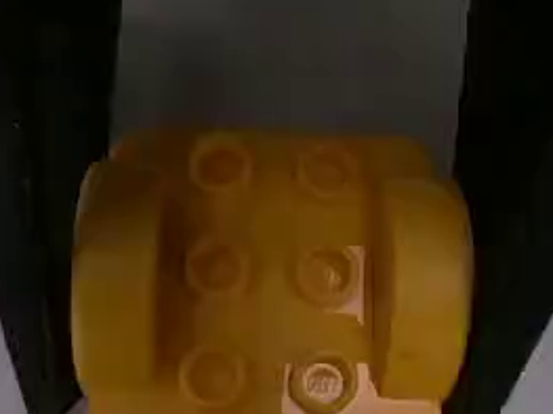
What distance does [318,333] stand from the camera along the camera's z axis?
0.347 feet

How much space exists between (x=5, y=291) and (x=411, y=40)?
95 millimetres

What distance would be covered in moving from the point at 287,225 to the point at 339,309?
0.01 metres

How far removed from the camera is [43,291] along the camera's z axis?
109mm

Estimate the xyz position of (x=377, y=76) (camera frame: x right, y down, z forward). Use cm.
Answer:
(1.9, -2.4, 16.3)

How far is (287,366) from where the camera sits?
0.341 feet

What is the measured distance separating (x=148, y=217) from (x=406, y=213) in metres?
0.03

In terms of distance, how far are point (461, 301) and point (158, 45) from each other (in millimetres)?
84

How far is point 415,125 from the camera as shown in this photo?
0.16m

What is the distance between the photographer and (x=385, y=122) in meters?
0.16

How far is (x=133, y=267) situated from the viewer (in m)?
0.10

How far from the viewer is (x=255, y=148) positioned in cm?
11.3

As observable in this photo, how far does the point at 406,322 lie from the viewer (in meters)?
0.10

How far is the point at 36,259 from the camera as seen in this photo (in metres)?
0.11

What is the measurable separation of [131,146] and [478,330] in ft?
0.18

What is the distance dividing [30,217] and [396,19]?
0.302 feet

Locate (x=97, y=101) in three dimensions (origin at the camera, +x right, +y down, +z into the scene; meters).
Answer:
(-0.029, -0.016, 0.134)

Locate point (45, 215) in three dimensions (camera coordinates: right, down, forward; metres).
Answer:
(-0.029, 0.001, 0.105)
